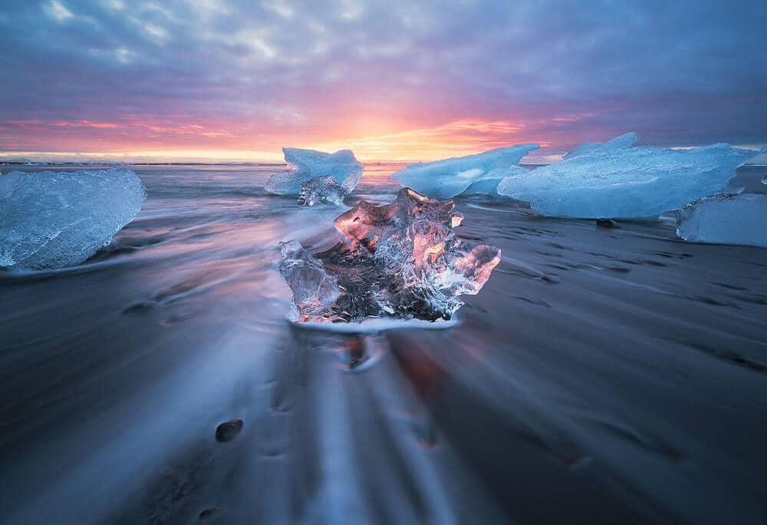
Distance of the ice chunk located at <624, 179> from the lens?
2.94 m
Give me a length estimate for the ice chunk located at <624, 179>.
2.10 m
